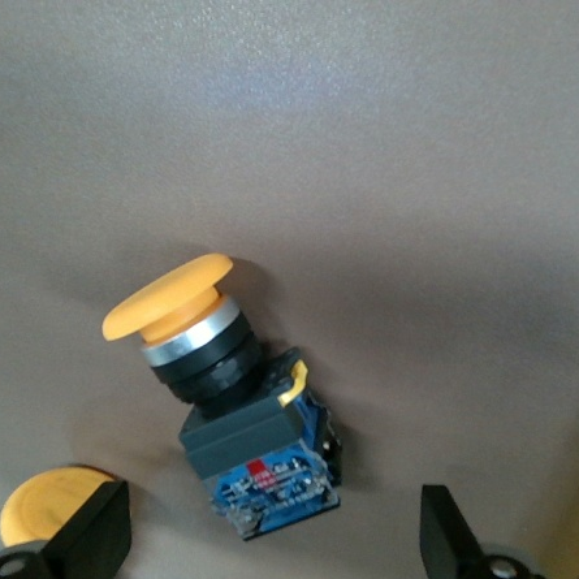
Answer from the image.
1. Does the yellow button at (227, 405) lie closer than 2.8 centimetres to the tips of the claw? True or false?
False.
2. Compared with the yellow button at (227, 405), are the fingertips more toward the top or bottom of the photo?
Bottom.
